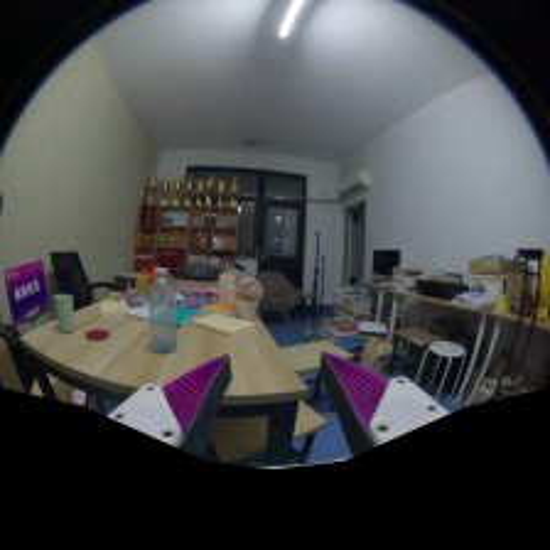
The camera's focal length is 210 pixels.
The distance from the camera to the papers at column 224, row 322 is 74 cm.
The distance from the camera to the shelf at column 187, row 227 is 331 cm.
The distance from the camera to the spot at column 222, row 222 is 354 cm.
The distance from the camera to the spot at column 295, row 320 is 361 cm.
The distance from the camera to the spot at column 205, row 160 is 354 cm.
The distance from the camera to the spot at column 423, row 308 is 206 cm.
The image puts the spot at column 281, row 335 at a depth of 286 cm.
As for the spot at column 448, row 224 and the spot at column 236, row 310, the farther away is the spot at column 448, row 224.
